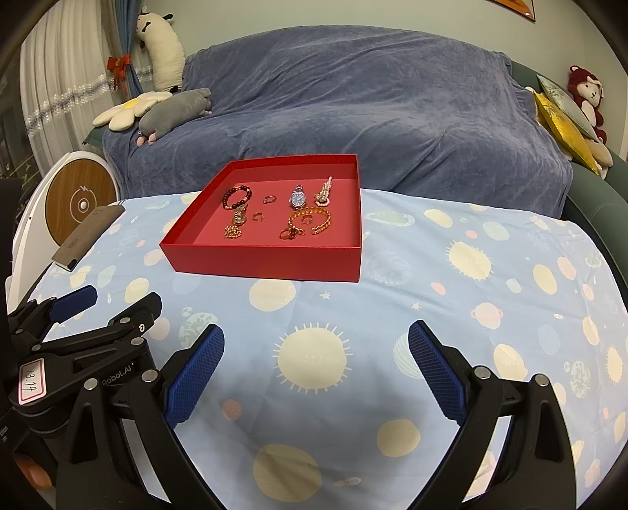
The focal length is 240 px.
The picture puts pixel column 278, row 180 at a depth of 43.5 cm.
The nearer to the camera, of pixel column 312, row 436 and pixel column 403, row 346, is pixel column 312, row 436.
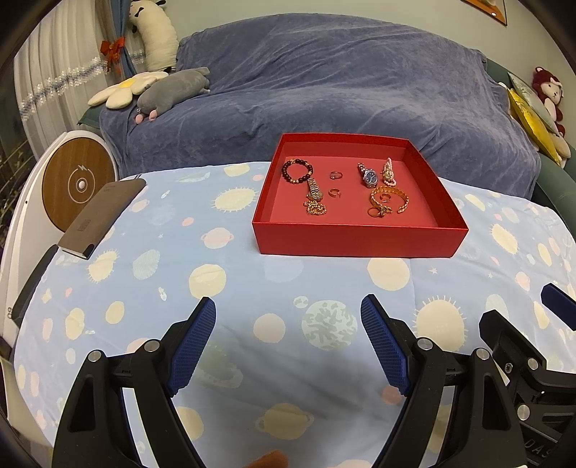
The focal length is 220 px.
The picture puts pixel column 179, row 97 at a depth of 83.8 cm.
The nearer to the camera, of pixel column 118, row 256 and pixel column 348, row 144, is pixel column 118, row 256.
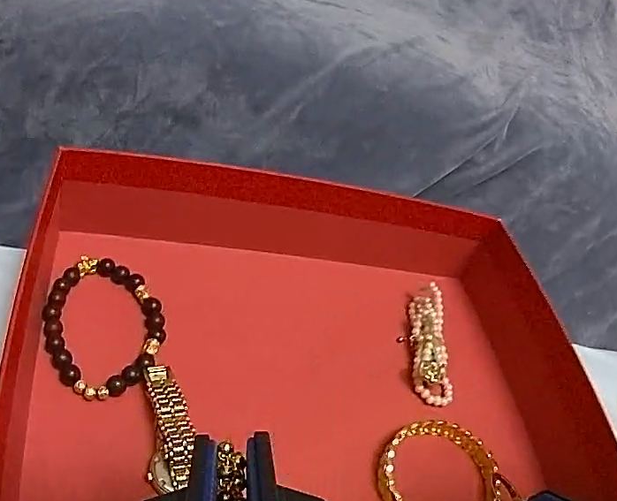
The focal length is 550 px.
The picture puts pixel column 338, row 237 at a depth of 28.9 cm.
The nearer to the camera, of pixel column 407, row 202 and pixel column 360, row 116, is pixel column 407, row 202.
